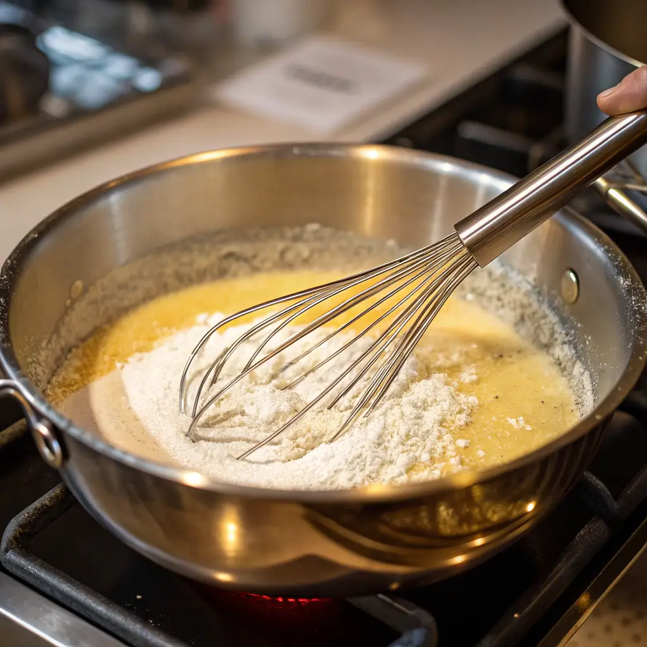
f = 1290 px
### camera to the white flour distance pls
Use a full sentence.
Along the camera's viewing axis, the white flour is 513mm out.

